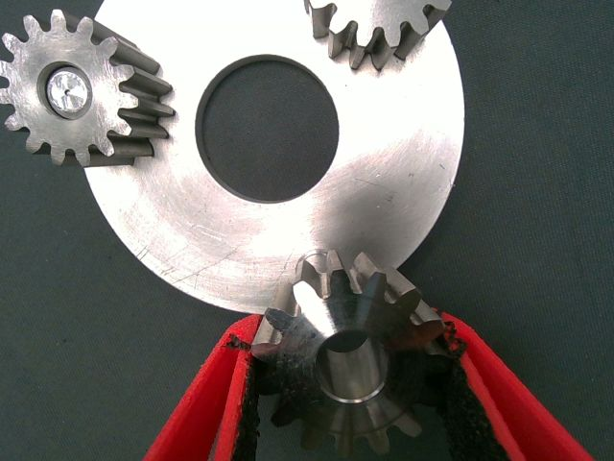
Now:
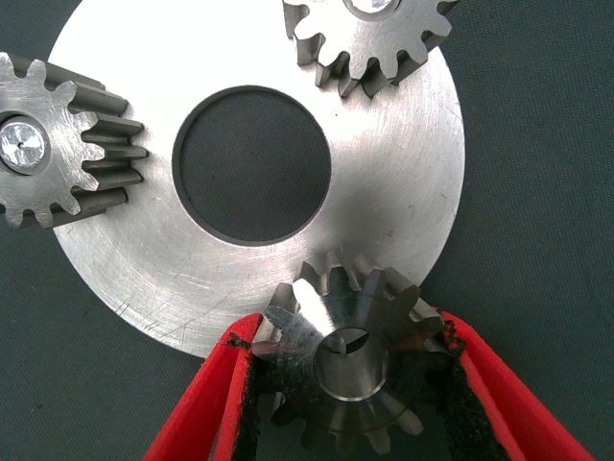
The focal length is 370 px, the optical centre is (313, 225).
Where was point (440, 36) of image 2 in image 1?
[441, 10]
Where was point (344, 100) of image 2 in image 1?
[355, 72]
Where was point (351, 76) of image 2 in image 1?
[358, 44]
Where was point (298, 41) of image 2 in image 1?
[313, 11]
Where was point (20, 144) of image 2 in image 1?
[67, 91]
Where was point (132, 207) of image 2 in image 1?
[157, 161]
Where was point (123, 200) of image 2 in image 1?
[149, 153]
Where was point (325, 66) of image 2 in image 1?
[335, 34]
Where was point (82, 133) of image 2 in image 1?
[119, 84]
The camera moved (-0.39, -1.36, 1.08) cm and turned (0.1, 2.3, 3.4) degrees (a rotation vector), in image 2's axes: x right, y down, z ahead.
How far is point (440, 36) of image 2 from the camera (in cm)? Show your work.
Match in image 1: (441, 10)
Lens distortion: small
Corrected for the turn = (441, 10) rotated by (-0.1, -2.3, -3.4) degrees = (412, 7)
Shift in y = 7 − 36 = -29 px
Pixels from centre = 7 − 225 = -218 px
Depth = (focal length × move down − pixels from centre × move ahead) ÷ shift = (370 × (-1.36) − (-218) × 1.08) ÷ (-29) = (-503.2 − (-235.44)) ÷ (-29) = -267.76 ÷ (-29) = 9.2 cm
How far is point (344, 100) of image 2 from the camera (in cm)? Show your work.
Match in image 1: (355, 72)
Lens distortion: small
Corrected for the turn = (355, 72) rotated by (-0.1, -2.3, -3.4) degrees = (331, 71)
Shift in y = 71 − 100 = -29 px
Pixels from centre = 71 − 225 = -154 px
Depth = (focal length × move down − pixels from centre × move ahead) ÷ shift = (370 × (-1.36) − (-154) × 1.08) ÷ (-29) = (-503.2 − (-166.32)) ÷ (-29) = -336.88 ÷ (-29) = 11.6 cm
